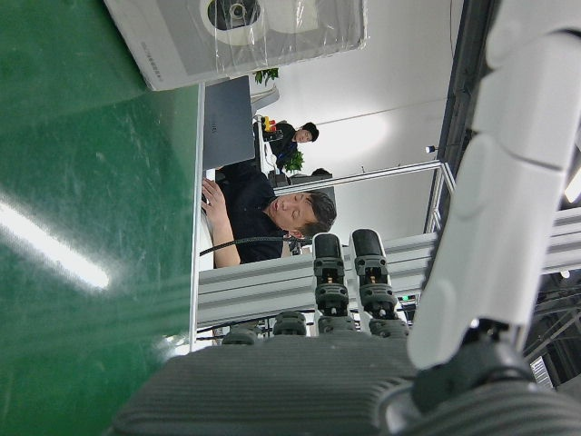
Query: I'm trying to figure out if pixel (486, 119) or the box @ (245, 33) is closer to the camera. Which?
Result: Pixel (486, 119).
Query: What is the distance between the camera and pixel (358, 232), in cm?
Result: Approximately 23.8 cm.
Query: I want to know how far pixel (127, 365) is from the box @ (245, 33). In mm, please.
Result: Approximately 216 mm.
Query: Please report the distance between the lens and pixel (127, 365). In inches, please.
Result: Approximately 8.8 in.
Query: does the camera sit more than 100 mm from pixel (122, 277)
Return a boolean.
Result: True
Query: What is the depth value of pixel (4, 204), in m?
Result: Approximately 0.151 m.
